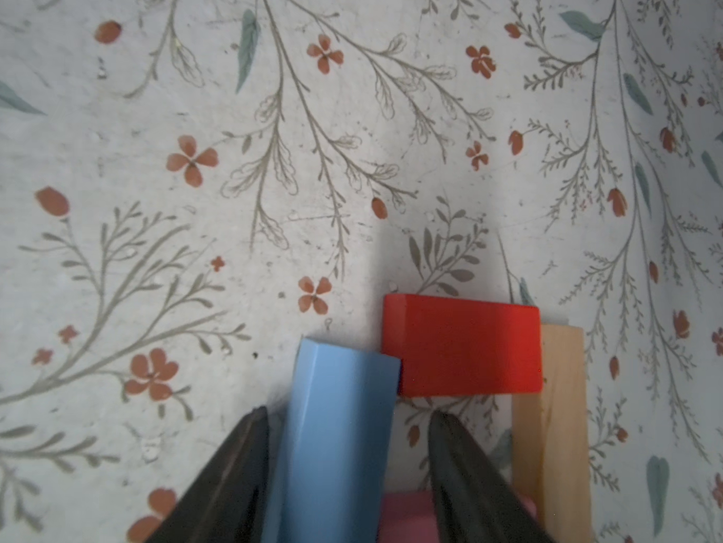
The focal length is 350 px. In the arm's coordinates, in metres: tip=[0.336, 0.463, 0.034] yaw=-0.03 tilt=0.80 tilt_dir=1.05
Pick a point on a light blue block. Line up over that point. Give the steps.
Light blue block: pixel (338, 413)
Spot straight below the gripper: (350, 429)
Gap right in the image ~ -0.004 m
Gap up in the image ~ 0.004 m
Image right, in the arm's axes = (cos(yaw), sin(yaw)) = (cos(-0.03), sin(-0.03)) = (1.000, -0.030)
Image up, in the arm's axes = (-sin(yaw), cos(yaw)) = (0.030, 1.000)
Move = gap right * image right + gap up * image up = -0.004 * (1.000, -0.030) + 0.004 * (0.030, 1.000) = (-0.004, 0.004) m
Target = tip + move = (0.336, 0.463) + (-0.004, 0.004) = (0.332, 0.467) m
Distance to move = sqrt((-0.004)**2 + 0.004**2) = 0.006 m
Lined up to begin with (within 0.02 m)? 0.006 < 0.02, so yes
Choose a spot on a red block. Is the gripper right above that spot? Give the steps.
Red block: pixel (462, 350)
Spot straight below the gripper: (350, 429)
Gap right in the image ~ 0.040 m
Gap up in the image ~ 0.018 m
Image right, in the arm's axes = (cos(yaw), sin(yaw)) = (cos(-0.03), sin(-0.03)) = (1.000, -0.030)
Image up, in the arm's axes = (-sin(yaw), cos(yaw)) = (0.030, 1.000)
Move = gap right * image right + gap up * image up = 0.040 * (1.000, -0.030) + 0.018 * (0.030, 1.000) = (0.041, 0.017) m
Target = tip + move = (0.336, 0.463) + (0.041, 0.017) = (0.377, 0.480) m
Distance to move = sqrt(0.041**2 + 0.017**2) = 0.044 m
Lined up (within 0.02 m)? 0.044 >= 0.02, so no
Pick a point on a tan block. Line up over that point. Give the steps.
Tan block: pixel (558, 413)
Spot straight below the gripper: (350, 429)
Gap right in the image ~ 0.084 m
Gap up in the image ~ -0.003 m
Image right, in the arm's axes = (cos(yaw), sin(yaw)) = (cos(-0.03), sin(-0.03)) = (1.000, -0.030)
Image up, in the arm's axes = (-sin(yaw), cos(yaw)) = (0.030, 1.000)
Move = gap right * image right + gap up * image up = 0.084 * (1.000, -0.030) + (-0.003) * (0.030, 1.000) = (0.084, -0.006) m
Target = tip + move = (0.336, 0.463) + (0.084, -0.006) = (0.420, 0.457) m
Distance to move = sqrt(0.084**2 + (-0.006)**2) = 0.084 m
Lined up to begin with (within 0.02 m)? 0.084 >= 0.02, so no
